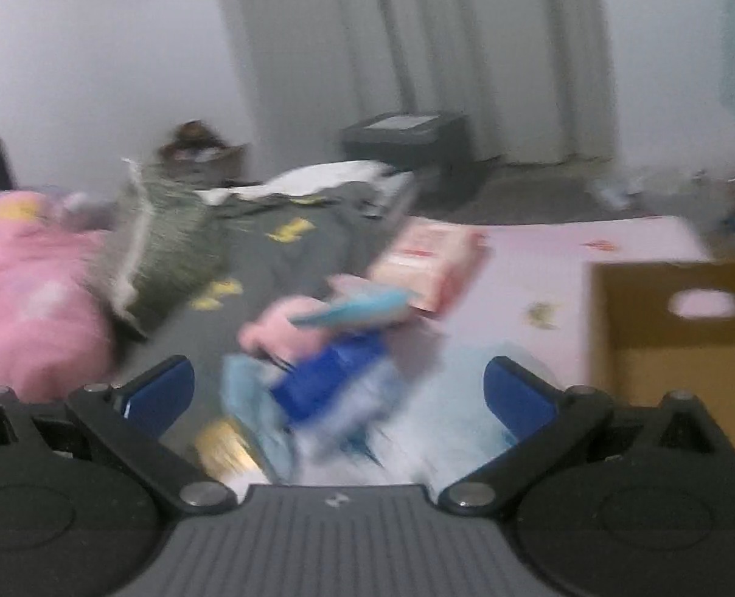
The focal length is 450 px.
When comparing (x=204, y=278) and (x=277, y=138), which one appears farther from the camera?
(x=277, y=138)

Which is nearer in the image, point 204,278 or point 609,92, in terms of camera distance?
point 204,278

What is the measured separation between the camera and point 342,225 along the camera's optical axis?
0.735m

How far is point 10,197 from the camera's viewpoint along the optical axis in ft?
3.083

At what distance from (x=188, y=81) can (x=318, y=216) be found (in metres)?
2.441

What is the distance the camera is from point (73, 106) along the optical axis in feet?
6.619

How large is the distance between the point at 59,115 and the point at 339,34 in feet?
5.544

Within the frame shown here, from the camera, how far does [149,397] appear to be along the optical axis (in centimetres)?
9.2

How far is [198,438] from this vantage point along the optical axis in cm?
42.3

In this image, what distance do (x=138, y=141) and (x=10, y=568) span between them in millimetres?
2990

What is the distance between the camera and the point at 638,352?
1.490 feet

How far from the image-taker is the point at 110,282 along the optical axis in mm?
590

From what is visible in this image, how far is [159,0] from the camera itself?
7.367ft

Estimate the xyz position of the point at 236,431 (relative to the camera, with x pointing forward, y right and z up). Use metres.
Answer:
(0.419, -0.126, -0.133)

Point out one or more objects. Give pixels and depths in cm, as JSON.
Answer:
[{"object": "blue packet", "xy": [325, 376], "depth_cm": 45.0}, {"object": "grey-green pillow", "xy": [167, 255], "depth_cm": 68.8}, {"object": "open cardboard box", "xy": [709, 364], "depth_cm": 40.3}, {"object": "pink plush toy", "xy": [283, 327], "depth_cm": 50.2}, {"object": "pale plastic bag", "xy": [453, 413], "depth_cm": 33.3}, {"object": "pink wipes pack", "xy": [429, 255], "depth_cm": 65.5}]

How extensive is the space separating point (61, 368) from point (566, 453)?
584 millimetres

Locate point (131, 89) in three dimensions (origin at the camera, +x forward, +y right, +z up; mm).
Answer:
(2340, -1468, 1285)

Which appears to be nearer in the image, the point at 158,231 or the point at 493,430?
the point at 493,430
